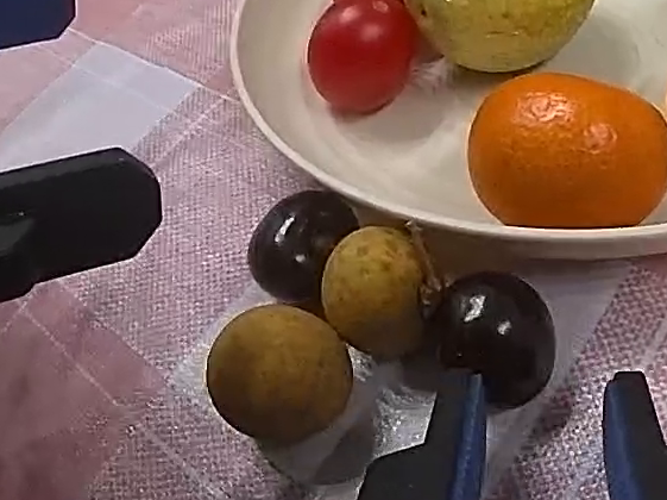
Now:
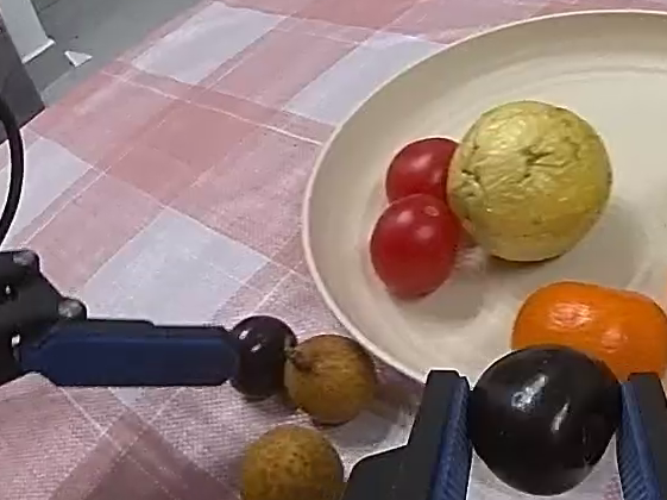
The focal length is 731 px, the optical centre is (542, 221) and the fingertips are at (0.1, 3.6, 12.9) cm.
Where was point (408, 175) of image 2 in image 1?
out of view
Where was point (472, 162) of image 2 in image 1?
out of view
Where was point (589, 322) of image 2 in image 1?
[566, 113]
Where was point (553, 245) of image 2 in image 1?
[527, 49]
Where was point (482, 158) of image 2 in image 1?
out of view
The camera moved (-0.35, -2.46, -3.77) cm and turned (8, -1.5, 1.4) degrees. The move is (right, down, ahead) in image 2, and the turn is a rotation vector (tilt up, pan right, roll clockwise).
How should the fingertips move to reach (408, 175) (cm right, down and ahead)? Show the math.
Match in image 1: out of view, so can't triangulate
Depth by eye ~ 23.8 cm
Right of the camera = (x - centre x) * depth / focal length = (408 - 542) * 23.8 / 731 = -4.4 cm
Down from the camera = (y - centre y) * depth / focal length = (175 - 221) * 23.8 / 731 = -1.5 cm
From the fingertips = (right, down, depth) - fingertips = (-4.4, -1.5, 23.8) - (0.1, 3.6, 12.9) = (-4.5, -5.1, 10.9) cm
Between the fingers? no
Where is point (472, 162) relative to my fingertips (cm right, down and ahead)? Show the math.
Match in image 1: out of view, so can't triangulate
Depth by eye ~ 21.3 cm
Right of the camera = (x - centre x) * depth / focal length = (472 - 542) * 21.3 / 731 = -2.0 cm
Down from the camera = (y - centre y) * depth / focal length = (162 - 221) * 21.3 / 731 = -1.7 cm
From the fingertips = (right, down, depth) - fingertips = (-2.0, -1.7, 21.3) - (0.1, 3.6, 12.9) = (-2.1, -5.3, 8.4) cm
Between the fingers? no
